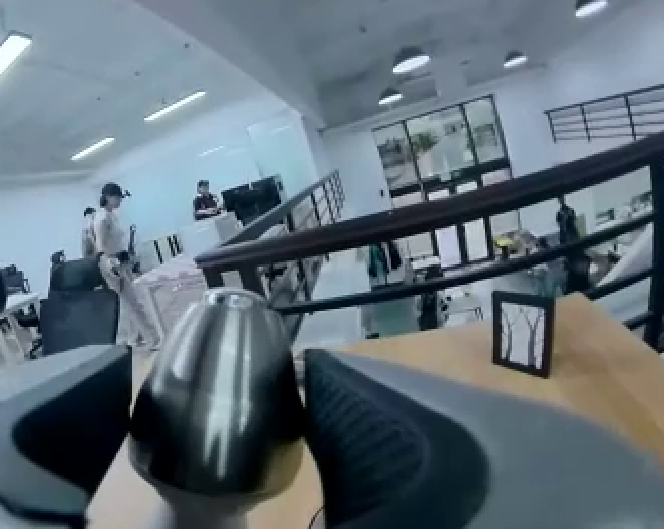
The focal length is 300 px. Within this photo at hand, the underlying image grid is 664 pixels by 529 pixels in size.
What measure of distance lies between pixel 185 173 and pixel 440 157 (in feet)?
20.20

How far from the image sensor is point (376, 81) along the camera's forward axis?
21.352 ft

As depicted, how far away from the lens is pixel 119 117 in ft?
15.26

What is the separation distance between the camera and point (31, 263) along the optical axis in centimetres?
398.6

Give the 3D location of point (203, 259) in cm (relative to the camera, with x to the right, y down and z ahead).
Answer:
(-43.1, -0.6, 97.8)

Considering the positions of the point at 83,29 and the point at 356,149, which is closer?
the point at 83,29

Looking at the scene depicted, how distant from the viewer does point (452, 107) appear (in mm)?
7319

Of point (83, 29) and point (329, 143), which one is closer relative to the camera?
point (83, 29)

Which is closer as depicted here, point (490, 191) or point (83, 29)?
point (490, 191)

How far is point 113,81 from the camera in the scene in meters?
3.35

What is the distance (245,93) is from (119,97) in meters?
2.44

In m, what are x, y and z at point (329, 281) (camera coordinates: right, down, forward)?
(-0.020, 0.193, 3.563)

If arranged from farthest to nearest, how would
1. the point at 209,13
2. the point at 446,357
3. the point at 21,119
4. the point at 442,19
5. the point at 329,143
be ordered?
the point at 329,143
the point at 442,19
the point at 21,119
the point at 209,13
the point at 446,357

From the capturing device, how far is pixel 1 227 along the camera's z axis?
334.7cm

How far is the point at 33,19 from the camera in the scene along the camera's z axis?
1.33 meters

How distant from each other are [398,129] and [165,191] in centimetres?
583.8

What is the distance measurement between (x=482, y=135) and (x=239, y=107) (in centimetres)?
613.6

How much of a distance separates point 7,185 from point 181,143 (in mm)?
3796

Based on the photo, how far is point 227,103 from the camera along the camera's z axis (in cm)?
483.2

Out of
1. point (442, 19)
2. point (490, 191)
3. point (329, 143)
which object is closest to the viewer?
point (490, 191)

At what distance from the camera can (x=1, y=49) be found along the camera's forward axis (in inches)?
34.89

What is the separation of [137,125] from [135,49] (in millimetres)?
2380

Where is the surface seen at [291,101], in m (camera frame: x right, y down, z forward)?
(-0.417, -2.116, 3.596)
